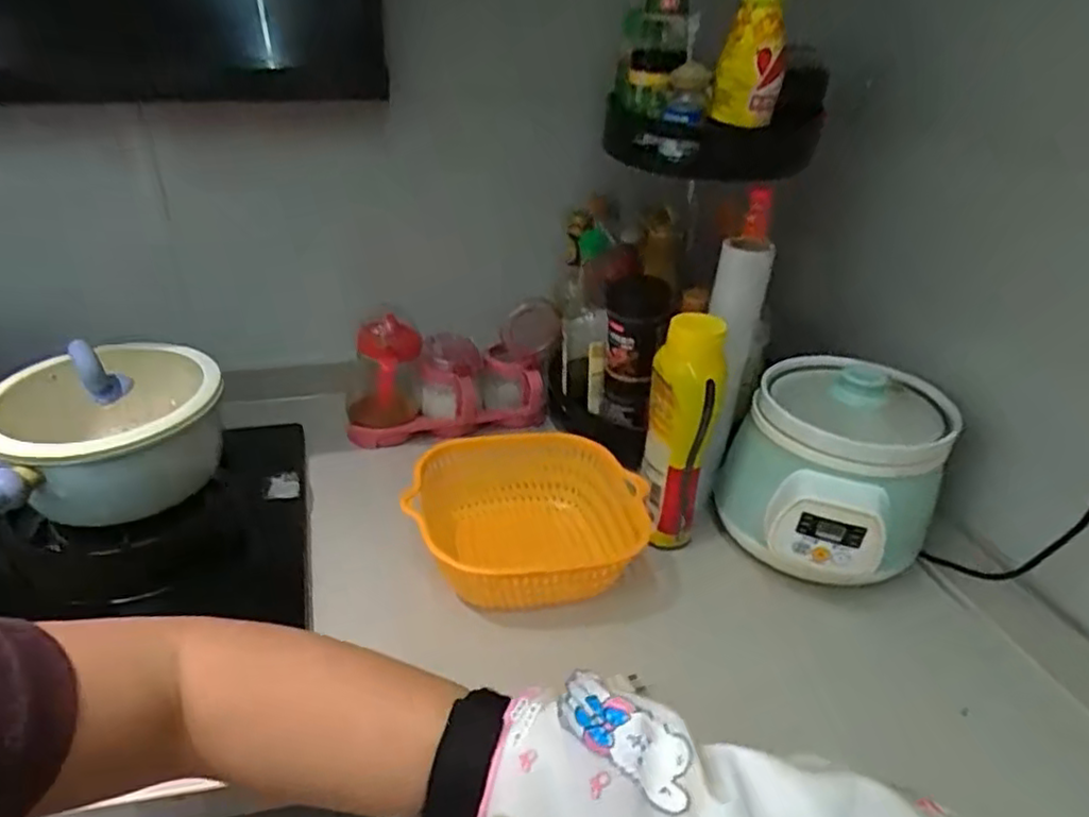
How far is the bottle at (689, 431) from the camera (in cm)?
74.3
